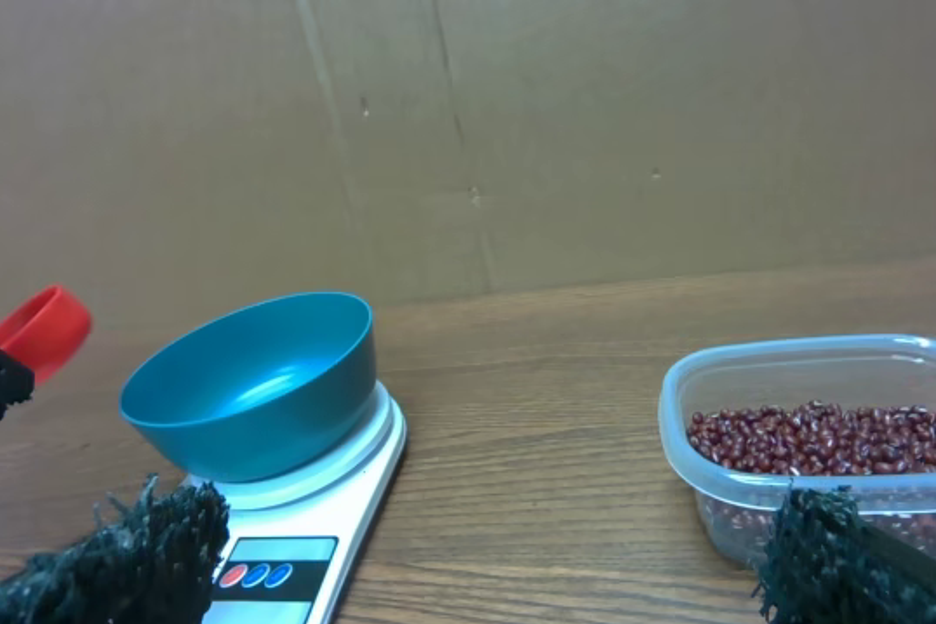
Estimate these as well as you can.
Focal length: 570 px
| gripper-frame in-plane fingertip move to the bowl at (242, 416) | left by 15 centimeters and down by 11 centimeters |
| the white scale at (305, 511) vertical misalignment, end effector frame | down by 18 centimeters |
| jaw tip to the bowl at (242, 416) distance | 26 centimeters |
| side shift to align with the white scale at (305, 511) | left by 12 centimeters |
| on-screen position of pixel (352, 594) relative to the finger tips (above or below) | below |
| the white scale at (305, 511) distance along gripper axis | 19 centimeters |
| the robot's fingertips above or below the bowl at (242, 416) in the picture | below |
